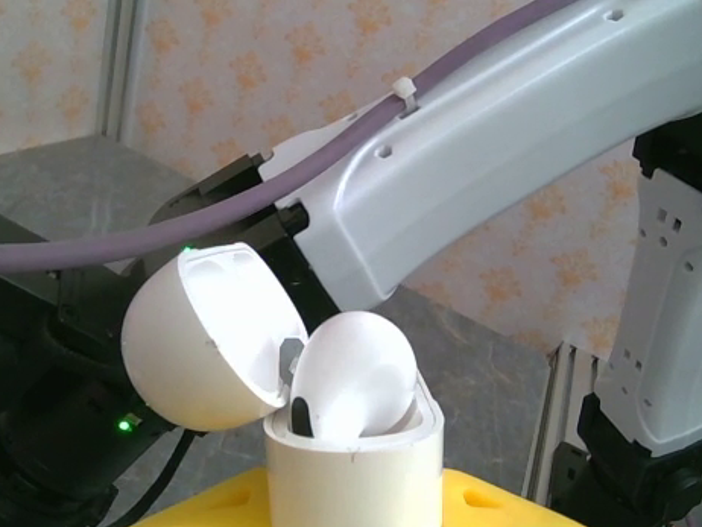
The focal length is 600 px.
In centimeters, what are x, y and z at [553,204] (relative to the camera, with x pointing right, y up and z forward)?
(24.4, 7.1, 72.1)

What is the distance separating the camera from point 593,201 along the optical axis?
0.703 meters

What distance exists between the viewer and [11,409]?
0.223 m

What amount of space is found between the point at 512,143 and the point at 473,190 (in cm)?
2.1

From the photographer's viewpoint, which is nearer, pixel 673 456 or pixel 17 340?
pixel 17 340

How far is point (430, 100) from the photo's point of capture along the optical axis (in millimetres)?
213

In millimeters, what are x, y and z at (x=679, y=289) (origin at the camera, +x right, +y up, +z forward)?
(175, -14, 315)

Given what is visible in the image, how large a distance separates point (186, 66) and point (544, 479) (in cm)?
69.9

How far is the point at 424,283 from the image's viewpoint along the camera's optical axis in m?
0.819

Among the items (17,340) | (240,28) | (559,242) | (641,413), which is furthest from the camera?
(240,28)

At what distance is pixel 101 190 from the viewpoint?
734 mm

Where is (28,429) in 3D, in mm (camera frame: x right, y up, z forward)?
(-121, -62, 220)

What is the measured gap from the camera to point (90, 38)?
0.825 metres

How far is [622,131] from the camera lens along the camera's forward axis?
8.82 inches

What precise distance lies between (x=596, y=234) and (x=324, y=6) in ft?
1.419

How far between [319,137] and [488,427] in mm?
430

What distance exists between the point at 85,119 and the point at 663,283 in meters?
0.819

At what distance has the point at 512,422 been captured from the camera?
1.946 ft

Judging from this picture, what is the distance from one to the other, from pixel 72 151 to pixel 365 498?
0.851m

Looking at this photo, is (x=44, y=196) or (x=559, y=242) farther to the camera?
(x=559, y=242)

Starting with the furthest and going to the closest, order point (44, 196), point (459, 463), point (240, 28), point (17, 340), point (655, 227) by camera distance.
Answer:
1. point (240, 28)
2. point (44, 196)
3. point (459, 463)
4. point (655, 227)
5. point (17, 340)

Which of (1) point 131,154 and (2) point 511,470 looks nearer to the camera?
(2) point 511,470

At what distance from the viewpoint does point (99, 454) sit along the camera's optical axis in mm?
224
